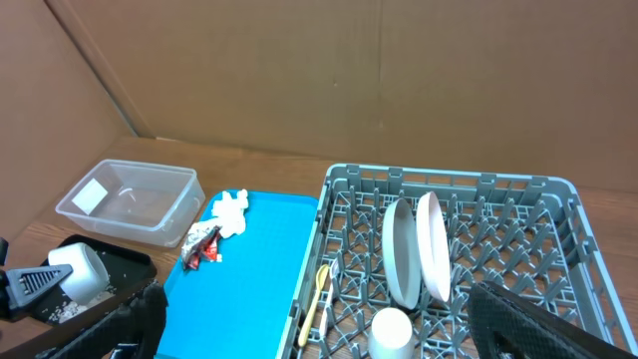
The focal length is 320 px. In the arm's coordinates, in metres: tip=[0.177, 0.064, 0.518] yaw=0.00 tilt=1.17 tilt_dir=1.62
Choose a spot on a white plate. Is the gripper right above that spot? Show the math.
White plate: at (397, 270)
Spot straight below the gripper: below the picture
Gap right in the picture: about 0.076 m
Gap up in the picture: about 0.195 m
Picture right, in the arm's axes = (cos(yaw), sin(yaw)) = (cos(0.00), sin(0.00)) = (1.000, 0.000)
Picture up, in the arm's axes = (-sin(yaw), cos(yaw)) = (0.000, 1.000)
Move = gap right * picture right + gap up * picture up = 0.076 * (1.000, 0.000) + 0.195 * (0.000, 1.000) = (0.076, 0.195) m
Goal = tip + move = (0.177, 0.064) + (0.076, 0.195) = (0.253, 0.259) m
Length of the move = sqrt(0.076^2 + 0.195^2) = 0.209 m
Lined up (within 0.02 m)? 0.209 >= 0.02, so no
